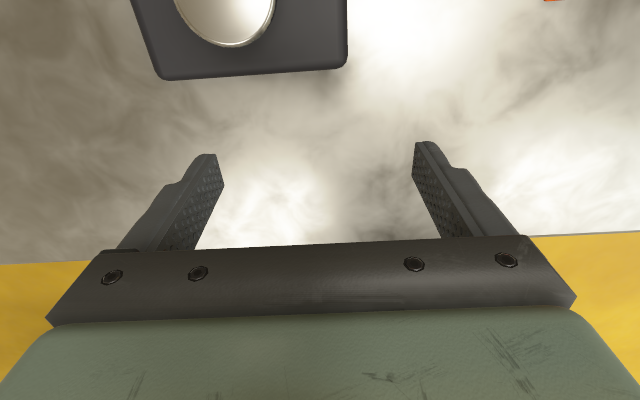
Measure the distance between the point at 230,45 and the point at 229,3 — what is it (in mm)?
24

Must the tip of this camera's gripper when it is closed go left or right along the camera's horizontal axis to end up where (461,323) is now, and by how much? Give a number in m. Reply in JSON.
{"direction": "right", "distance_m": 0.028}

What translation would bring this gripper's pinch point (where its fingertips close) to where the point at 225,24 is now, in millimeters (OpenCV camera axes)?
(-59, -95, 38)

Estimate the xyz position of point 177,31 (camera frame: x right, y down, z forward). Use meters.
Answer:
(-0.107, -0.127, 0.233)

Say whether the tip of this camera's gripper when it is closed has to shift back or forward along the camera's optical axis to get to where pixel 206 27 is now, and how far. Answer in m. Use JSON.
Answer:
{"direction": "forward", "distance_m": 0.038}

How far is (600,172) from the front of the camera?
34.4cm

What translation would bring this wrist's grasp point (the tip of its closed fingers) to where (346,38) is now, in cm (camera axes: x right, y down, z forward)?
(2.3, -10.7, 7.7)

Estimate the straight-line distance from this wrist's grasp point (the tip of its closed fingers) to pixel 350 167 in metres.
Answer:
0.182

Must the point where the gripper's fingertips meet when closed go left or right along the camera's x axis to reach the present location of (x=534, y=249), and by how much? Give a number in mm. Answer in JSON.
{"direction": "right", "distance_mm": 53}

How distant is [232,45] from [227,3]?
24mm

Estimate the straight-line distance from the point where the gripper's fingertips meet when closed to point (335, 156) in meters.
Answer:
0.173

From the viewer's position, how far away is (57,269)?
5.049ft

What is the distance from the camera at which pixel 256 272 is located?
0.072 m

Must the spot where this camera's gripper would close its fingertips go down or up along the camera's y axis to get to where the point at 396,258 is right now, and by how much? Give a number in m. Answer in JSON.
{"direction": "down", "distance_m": 0.032}

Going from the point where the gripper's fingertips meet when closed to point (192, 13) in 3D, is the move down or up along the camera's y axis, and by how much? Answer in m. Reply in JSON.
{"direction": "up", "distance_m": 0.100}

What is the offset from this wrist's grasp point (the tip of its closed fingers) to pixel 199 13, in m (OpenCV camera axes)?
(-0.074, -0.100, 0.034)

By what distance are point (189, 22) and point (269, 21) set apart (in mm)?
51

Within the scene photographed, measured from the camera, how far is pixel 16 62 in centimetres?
27.8

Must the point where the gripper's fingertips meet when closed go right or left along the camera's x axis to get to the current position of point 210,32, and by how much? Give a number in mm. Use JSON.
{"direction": "left", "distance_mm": 70}

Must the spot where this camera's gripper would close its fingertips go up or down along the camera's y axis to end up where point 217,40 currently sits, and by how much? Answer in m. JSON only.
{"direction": "up", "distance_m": 0.087}
